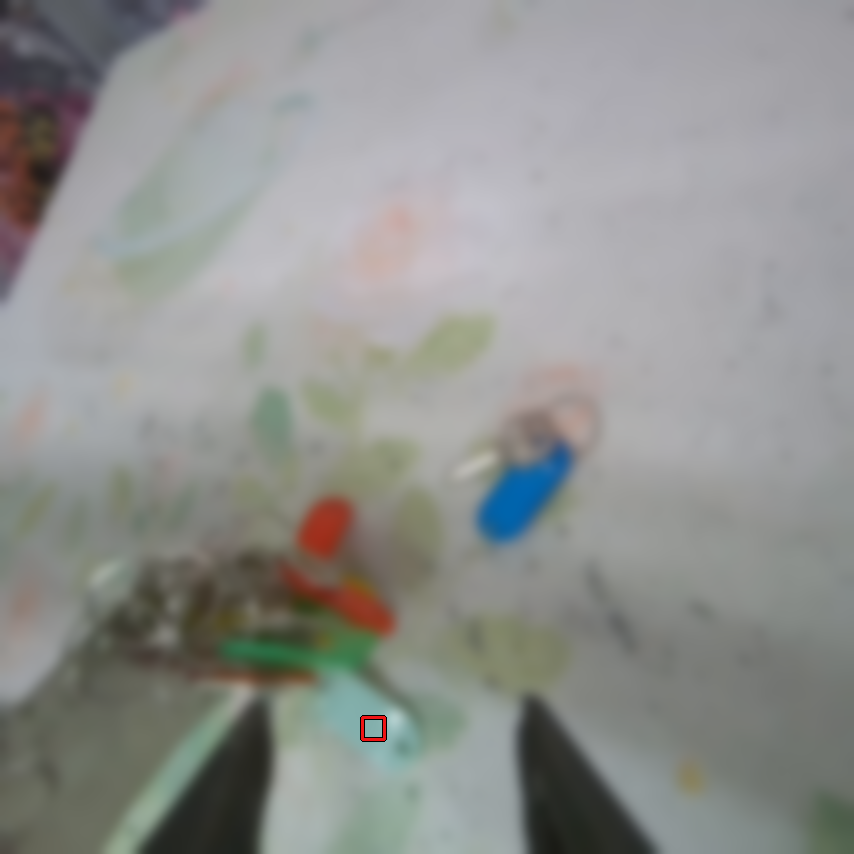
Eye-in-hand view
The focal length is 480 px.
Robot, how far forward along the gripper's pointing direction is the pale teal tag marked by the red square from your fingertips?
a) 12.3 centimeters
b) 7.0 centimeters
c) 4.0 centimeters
b
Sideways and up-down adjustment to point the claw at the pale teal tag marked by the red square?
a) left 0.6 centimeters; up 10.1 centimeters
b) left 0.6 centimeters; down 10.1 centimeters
b
